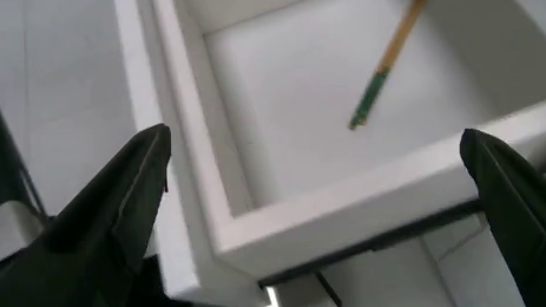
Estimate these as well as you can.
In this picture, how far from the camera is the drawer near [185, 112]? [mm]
285 millimetres

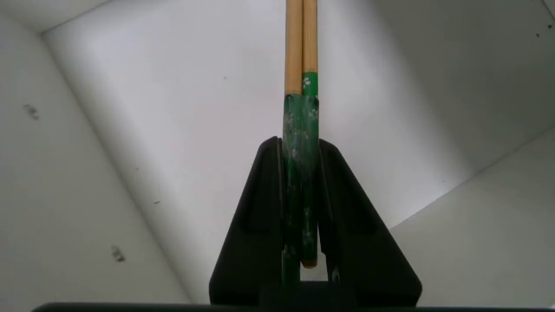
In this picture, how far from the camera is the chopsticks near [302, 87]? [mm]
112 millimetres

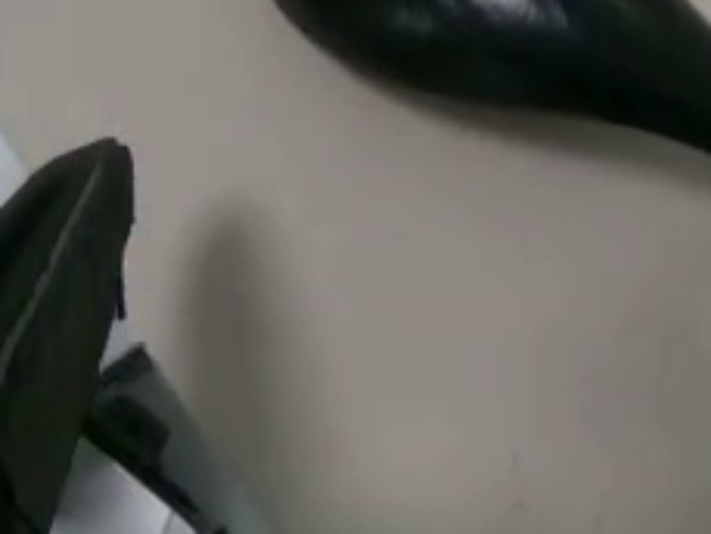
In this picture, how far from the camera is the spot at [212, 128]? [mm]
170 millimetres

